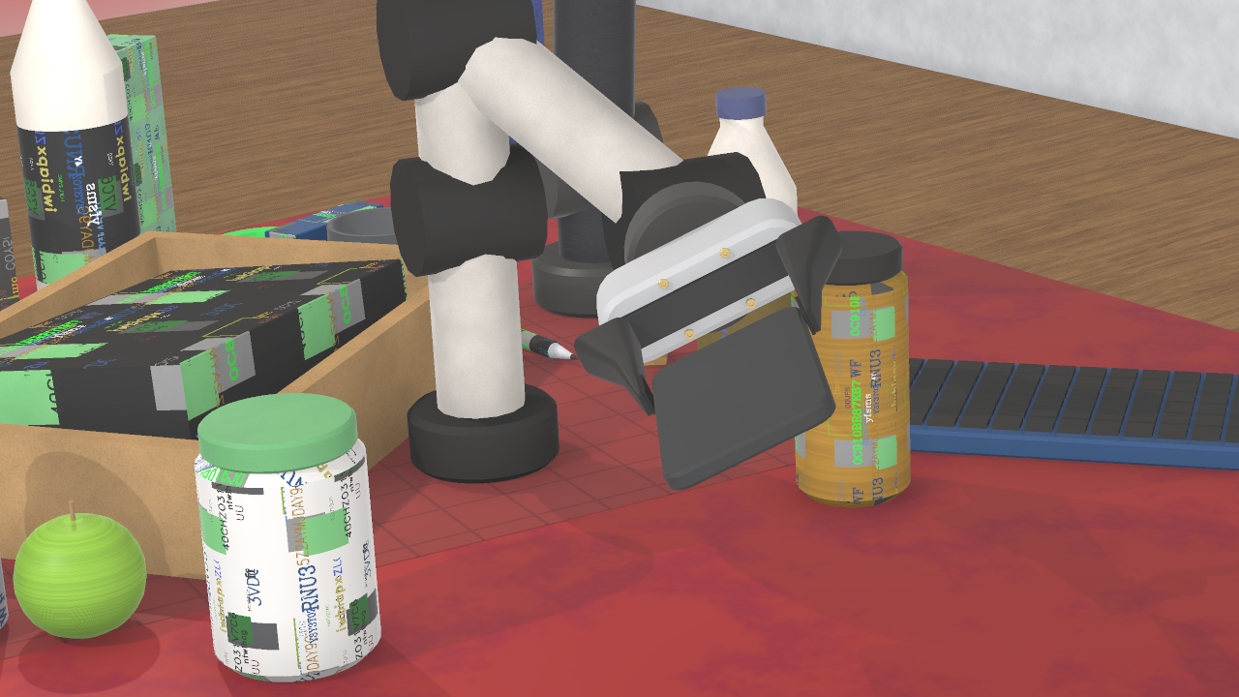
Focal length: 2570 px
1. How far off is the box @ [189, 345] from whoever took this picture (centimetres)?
144
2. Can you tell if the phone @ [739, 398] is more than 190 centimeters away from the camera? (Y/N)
N
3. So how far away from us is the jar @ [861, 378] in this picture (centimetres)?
141
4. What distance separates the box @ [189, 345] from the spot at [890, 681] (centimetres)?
46
